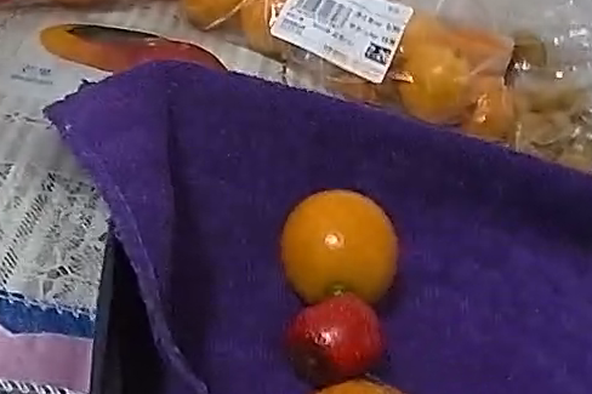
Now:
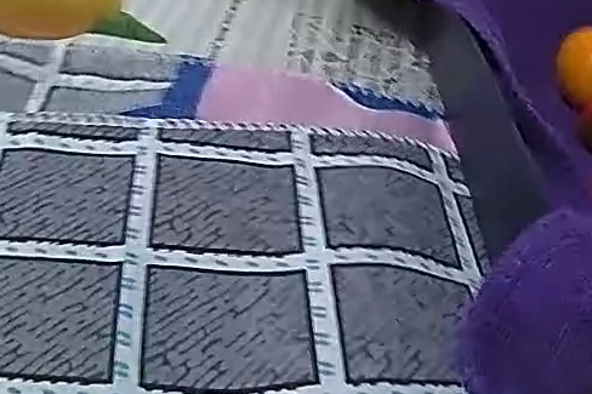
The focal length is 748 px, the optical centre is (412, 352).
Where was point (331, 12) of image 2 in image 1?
[27, 155]
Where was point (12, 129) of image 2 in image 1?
out of view
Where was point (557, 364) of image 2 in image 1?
out of view
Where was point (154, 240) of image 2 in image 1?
out of view
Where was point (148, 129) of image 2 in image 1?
out of view
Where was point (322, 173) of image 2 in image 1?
out of view
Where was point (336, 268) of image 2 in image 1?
out of view
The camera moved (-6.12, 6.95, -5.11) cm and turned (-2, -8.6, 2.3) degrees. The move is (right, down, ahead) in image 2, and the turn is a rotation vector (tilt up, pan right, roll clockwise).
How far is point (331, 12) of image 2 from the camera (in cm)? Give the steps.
In image 1: (27, 155)
Lens distortion: too large to triangulate
Estimated depth ≈ 27.5 cm
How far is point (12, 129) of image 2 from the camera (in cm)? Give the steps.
In image 1: out of view, so can't triangulate
Estimated depth ≈ 17.5 cm
